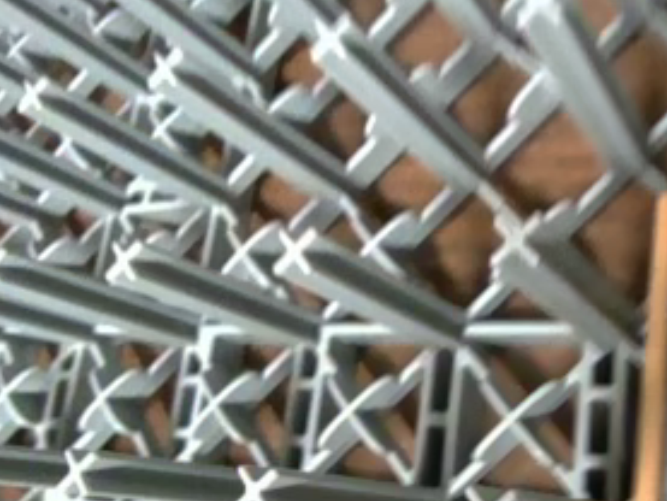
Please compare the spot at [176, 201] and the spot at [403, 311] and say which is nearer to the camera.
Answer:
The spot at [403, 311]
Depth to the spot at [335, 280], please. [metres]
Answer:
0.182 m
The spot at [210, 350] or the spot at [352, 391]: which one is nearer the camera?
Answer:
The spot at [352, 391]
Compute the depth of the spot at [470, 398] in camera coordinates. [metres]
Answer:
0.228 m
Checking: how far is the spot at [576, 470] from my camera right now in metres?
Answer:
0.199 m
